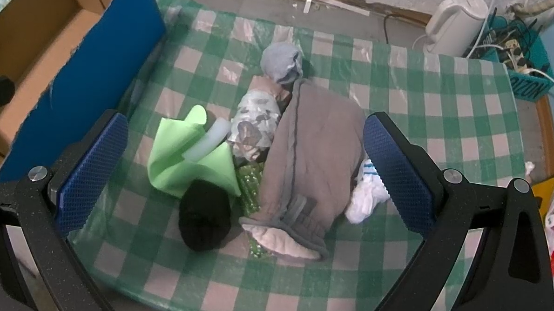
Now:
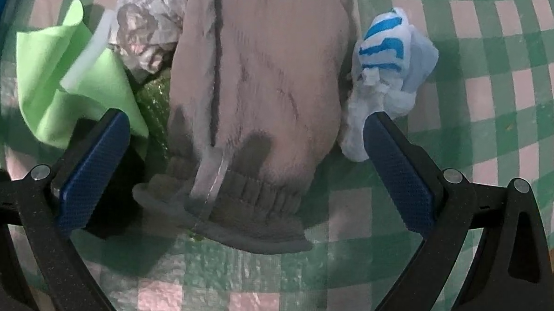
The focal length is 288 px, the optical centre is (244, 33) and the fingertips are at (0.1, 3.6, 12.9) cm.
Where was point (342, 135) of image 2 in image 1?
[348, 207]
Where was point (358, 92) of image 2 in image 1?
[359, 186]
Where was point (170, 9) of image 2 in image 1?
[268, 129]
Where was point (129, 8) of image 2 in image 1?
[246, 124]
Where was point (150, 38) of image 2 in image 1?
[256, 143]
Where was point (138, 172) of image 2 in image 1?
[227, 215]
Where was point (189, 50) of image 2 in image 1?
[279, 154]
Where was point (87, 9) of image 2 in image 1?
[201, 112]
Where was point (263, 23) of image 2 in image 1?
[318, 145]
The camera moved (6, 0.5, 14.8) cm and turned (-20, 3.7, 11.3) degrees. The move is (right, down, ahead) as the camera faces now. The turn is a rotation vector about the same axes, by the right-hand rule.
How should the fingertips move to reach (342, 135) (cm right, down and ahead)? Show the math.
Same point in image 1: (348, 207)
Lens distortion: too large to triangulate
Depth ≈ 15.2 cm
Right of the camera ≈ 5.6 cm
Down from the camera ≈ 5.9 cm
From the fingertips = (right, down, depth) − fingertips = (5.6, 5.9, 15.2) − (0.1, 3.6, 12.9) = (5.5, 2.3, 2.3) cm
Between the fingers? no
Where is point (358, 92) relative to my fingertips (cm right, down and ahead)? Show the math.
Same point in image 1: (359, 186)
Lens distortion: too large to triangulate
Depth ≈ 15.4 cm
Right of the camera ≈ 6.5 cm
Down from the camera ≈ 3.4 cm
From the fingertips = (right, down, depth) − fingertips = (6.5, 3.4, 15.4) − (0.1, 3.6, 12.9) = (6.4, -0.2, 2.5) cm
Between the fingers? no
